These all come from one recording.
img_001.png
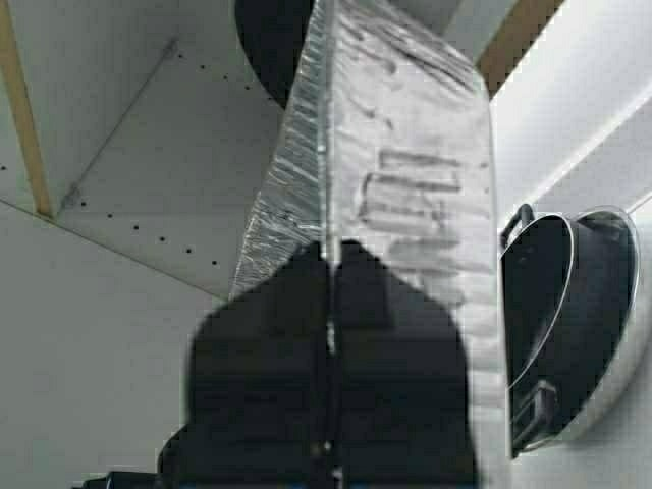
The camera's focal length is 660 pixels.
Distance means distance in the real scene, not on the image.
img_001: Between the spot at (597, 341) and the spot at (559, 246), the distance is 19 centimetres.
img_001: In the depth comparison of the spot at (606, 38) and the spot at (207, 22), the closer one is the spot at (606, 38).
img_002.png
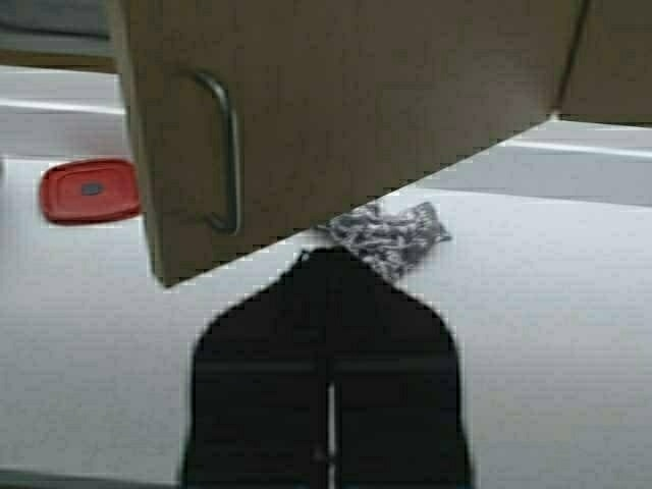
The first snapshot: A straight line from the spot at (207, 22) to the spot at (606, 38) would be 46 centimetres long.
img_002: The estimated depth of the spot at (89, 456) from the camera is 66 centimetres.
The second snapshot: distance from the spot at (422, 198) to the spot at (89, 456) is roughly 62 centimetres
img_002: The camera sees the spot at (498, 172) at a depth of 107 centimetres.
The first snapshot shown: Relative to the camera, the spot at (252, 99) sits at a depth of 84 centimetres.
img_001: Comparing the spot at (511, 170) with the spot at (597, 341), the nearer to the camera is the spot at (597, 341).
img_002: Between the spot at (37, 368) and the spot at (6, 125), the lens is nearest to the spot at (37, 368).
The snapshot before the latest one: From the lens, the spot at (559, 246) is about 80 centimetres away.
